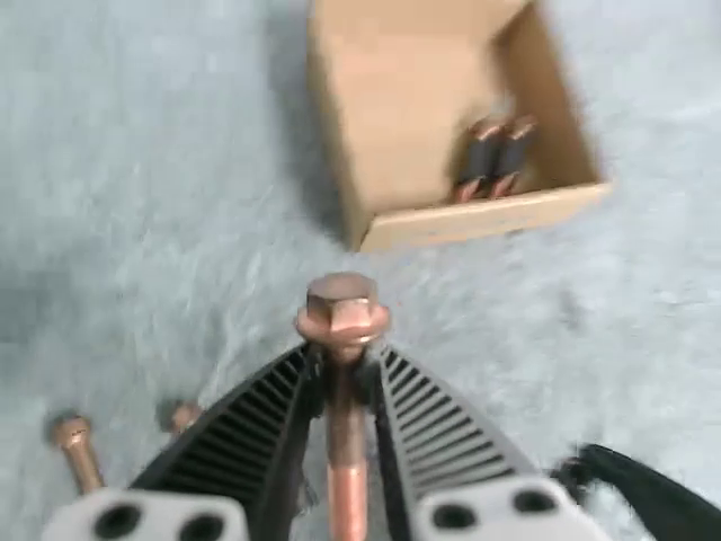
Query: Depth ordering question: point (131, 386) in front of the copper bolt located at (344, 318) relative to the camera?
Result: Nope
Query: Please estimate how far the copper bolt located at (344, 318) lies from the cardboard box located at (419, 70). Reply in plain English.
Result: The actual distance between the copper bolt located at (344, 318) and the cardboard box located at (419, 70) is close to 28.0 centimetres.
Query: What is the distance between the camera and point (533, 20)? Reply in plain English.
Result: The distance from the camera to point (533, 20) is 34.9 centimetres.
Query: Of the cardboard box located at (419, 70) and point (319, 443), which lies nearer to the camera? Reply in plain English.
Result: In the comparison between the cardboard box located at (419, 70) and point (319, 443), the closer to the camera is point (319, 443).
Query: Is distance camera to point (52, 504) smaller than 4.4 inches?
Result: Nope
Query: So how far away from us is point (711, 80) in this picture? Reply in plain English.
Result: The range from the camera to point (711, 80) is 38.9 centimetres.
